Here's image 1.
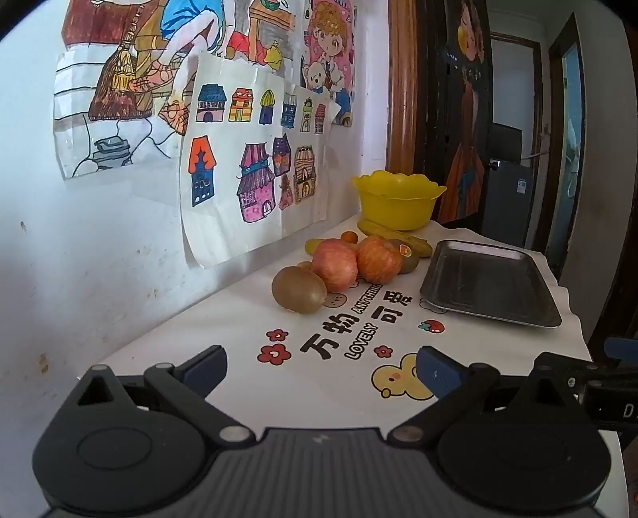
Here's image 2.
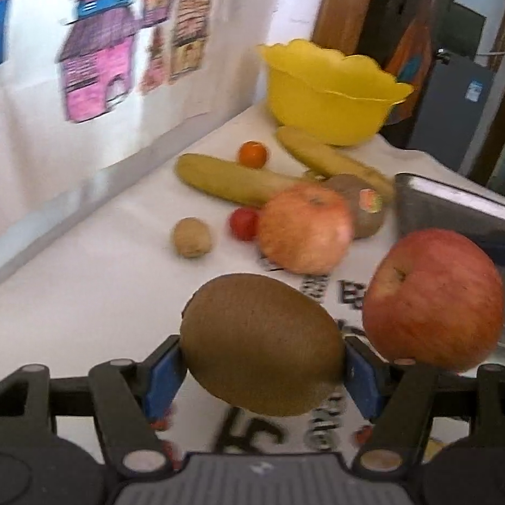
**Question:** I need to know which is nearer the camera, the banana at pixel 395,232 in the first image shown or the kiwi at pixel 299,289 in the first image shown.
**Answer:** kiwi

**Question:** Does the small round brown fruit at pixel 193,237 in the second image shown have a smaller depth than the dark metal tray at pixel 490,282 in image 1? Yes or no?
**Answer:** Yes

